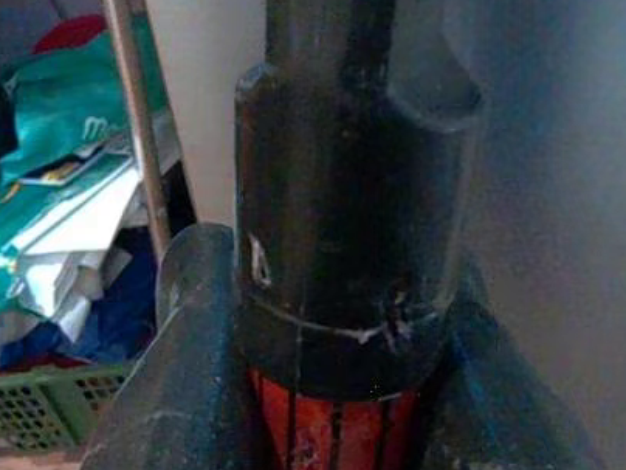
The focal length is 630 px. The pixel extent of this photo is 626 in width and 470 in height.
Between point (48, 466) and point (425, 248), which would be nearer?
point (425, 248)

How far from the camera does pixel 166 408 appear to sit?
0.059 metres

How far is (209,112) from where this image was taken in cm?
32.6

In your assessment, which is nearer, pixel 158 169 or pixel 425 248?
pixel 425 248

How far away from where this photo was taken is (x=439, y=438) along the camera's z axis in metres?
0.065

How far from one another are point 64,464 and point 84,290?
1.370ft

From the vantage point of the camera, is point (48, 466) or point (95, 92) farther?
point (48, 466)

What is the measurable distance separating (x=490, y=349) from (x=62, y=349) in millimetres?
751

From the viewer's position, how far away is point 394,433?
6.9 cm

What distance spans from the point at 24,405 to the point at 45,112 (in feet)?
1.224

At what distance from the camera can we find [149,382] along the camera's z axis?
0.208 feet

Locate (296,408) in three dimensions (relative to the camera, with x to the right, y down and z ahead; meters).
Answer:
(-0.002, 0.018, 0.065)

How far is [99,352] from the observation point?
0.736 m

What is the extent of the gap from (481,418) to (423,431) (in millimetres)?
11

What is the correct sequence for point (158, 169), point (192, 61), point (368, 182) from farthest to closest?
point (158, 169)
point (192, 61)
point (368, 182)

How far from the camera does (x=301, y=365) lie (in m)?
0.062

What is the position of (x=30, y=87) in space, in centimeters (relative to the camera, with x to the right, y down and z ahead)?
(-31.5, -16.4, 68.6)

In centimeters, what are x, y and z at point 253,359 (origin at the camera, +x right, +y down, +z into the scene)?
(-0.6, 1.3, 6.6)

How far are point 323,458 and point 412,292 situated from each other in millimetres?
23

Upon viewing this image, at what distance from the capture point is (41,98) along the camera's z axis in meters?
0.668

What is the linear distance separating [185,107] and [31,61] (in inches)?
19.40

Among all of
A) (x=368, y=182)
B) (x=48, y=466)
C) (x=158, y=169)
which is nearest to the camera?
(x=368, y=182)

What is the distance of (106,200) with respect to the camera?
0.624m
